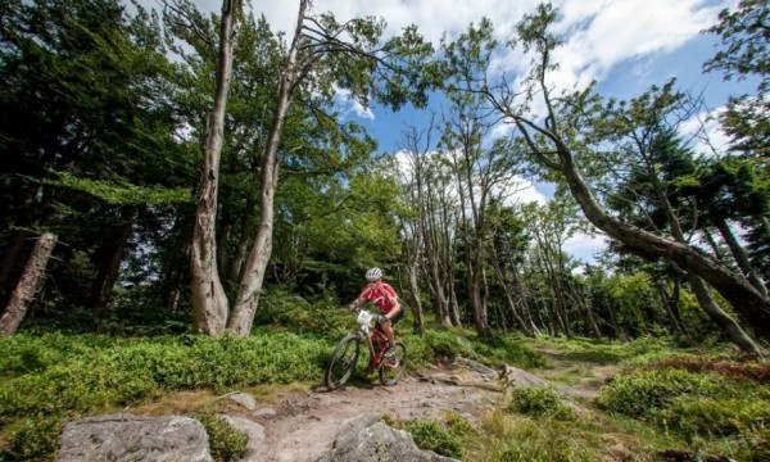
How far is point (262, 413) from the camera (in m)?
4.363
